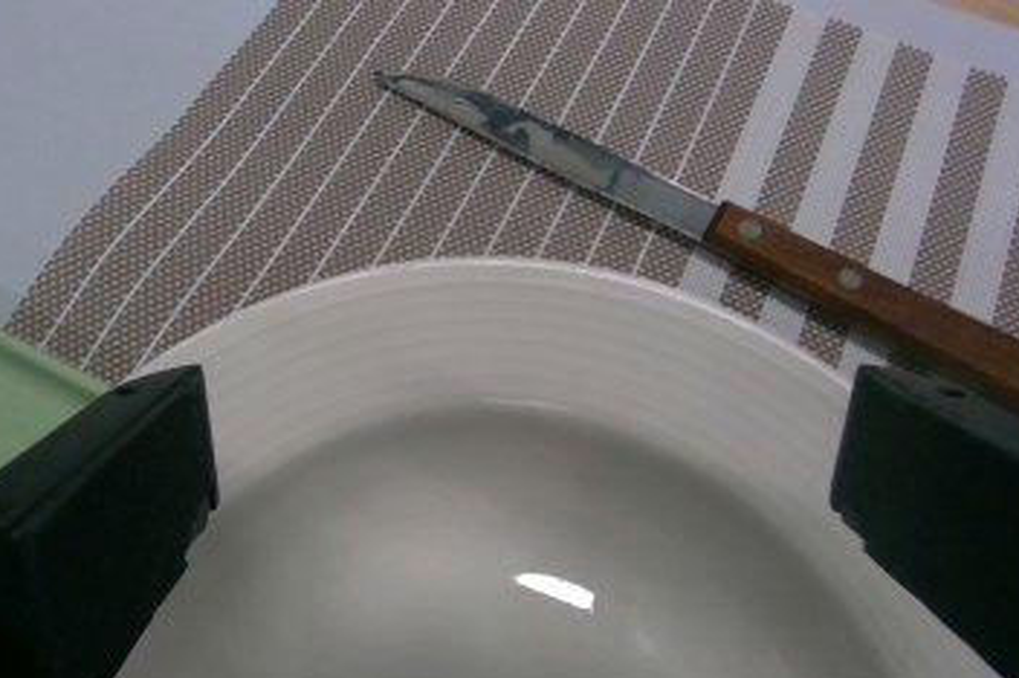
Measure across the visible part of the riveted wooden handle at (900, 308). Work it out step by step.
Physical span ≈ 1.3 cm
Endpoints: (886, 338), (909, 291)
Apparent span = √((909 - 886)² + (338 - 291)²) = 52 px
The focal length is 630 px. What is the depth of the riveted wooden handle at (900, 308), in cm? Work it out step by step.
Distance = focal length × physical span / apparent span = 630 × 1.3 / 52 = 15.8 cm
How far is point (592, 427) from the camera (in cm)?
12.8
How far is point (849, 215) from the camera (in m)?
0.177
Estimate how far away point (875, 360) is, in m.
0.162
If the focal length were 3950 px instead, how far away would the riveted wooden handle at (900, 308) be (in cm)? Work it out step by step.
Distance = focal length × physical span / apparent span = 3950 × 1.3 / 52 = 98.8 cm
